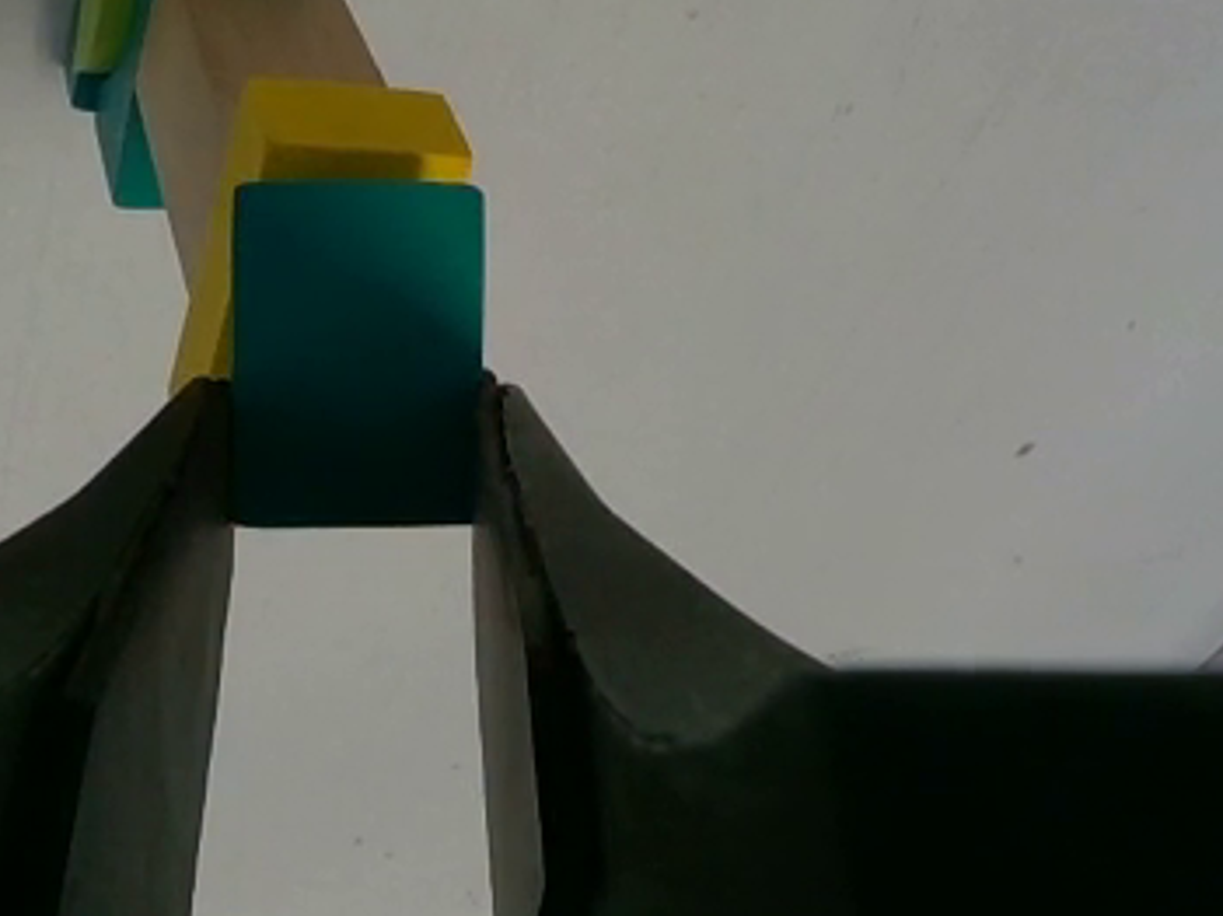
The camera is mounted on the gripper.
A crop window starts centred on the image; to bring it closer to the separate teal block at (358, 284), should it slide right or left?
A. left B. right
A

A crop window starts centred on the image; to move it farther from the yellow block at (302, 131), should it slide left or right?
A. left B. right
B

